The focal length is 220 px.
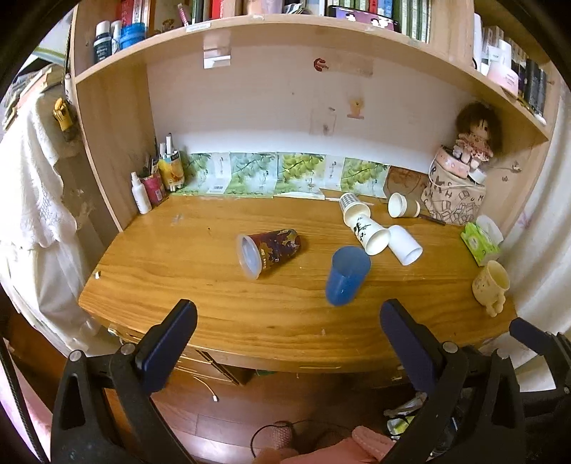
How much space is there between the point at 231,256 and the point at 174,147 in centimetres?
46.8

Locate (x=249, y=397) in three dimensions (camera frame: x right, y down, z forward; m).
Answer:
(-0.169, 0.725, 0.802)

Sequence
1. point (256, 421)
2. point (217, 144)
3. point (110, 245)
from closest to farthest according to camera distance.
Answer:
point (110, 245)
point (217, 144)
point (256, 421)

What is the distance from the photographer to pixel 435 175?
0.568 metres

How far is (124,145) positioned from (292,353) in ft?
2.165

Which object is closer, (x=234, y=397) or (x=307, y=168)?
(x=307, y=168)

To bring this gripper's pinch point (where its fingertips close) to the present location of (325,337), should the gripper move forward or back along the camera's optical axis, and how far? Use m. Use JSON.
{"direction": "forward", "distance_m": 0.213}

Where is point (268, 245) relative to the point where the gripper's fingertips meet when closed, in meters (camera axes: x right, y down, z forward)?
(-0.032, -0.021, 0.268)

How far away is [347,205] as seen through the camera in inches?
20.92

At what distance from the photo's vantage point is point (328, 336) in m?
0.343

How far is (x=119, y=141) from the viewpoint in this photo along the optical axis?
42.5cm

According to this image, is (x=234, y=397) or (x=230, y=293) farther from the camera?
(x=234, y=397)

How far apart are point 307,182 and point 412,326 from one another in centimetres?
66.7

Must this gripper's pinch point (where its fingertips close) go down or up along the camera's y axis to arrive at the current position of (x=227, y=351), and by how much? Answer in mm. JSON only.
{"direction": "down", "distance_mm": 150}

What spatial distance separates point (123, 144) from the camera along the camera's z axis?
44.6 cm

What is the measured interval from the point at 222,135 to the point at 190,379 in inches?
41.91

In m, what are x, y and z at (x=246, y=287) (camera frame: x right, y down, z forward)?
(-0.076, 0.094, 0.410)

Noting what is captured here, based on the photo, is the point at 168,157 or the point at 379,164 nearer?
the point at 168,157

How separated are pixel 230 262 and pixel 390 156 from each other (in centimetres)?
57.3

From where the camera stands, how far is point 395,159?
616 millimetres

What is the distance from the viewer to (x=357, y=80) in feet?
1.531

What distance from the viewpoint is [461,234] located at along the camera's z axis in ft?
1.759

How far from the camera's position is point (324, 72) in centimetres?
46.3

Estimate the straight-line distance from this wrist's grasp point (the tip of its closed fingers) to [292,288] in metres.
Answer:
0.290

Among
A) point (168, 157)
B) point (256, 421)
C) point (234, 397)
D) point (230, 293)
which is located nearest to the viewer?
point (230, 293)

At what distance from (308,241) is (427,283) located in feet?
0.989

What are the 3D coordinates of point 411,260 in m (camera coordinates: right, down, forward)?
(0.299, 0.052, 0.464)
